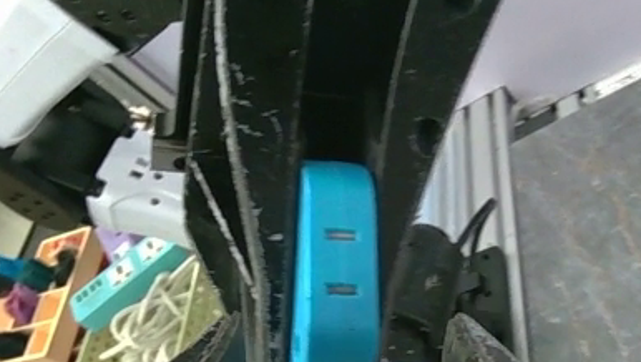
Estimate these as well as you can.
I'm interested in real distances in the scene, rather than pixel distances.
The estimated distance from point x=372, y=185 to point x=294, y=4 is 4.8 cm.
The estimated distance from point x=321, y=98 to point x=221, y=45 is 4.0 cm.
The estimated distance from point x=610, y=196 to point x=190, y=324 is 44.5 cm.
